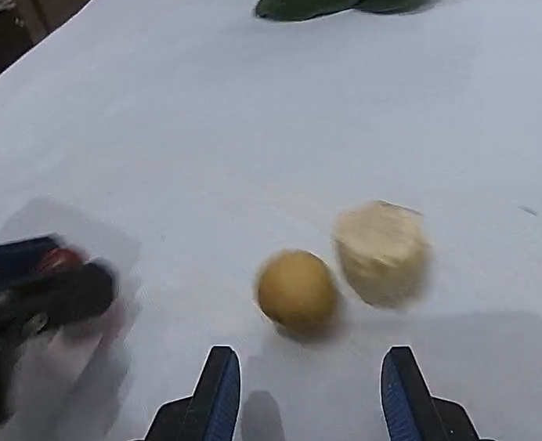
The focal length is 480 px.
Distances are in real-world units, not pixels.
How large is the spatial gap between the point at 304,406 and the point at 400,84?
0.161 m

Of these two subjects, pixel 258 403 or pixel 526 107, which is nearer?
pixel 258 403

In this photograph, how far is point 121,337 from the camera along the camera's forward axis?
6.46 inches

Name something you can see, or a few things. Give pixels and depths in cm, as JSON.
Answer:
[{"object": "chunk", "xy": [383, 254], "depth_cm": 14.0}, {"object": "fruit", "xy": [297, 292], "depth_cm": 13.6}]

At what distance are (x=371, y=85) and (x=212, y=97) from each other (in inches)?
3.32

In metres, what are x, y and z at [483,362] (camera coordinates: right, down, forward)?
(0.062, 0.041, 0.127)

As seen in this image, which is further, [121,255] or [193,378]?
[121,255]

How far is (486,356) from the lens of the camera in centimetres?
12.8

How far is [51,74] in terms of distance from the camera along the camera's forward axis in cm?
34.6

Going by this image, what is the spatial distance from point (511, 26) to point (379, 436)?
0.241 metres

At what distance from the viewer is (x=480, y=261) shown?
15.0cm

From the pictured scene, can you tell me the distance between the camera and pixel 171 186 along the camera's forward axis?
212mm

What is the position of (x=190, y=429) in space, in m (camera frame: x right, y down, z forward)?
(-0.016, 0.040, 0.086)

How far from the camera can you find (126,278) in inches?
7.14

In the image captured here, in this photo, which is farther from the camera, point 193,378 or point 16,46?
point 16,46

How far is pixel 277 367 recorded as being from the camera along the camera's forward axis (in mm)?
143

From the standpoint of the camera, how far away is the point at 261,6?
316 mm

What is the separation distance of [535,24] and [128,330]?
270 millimetres
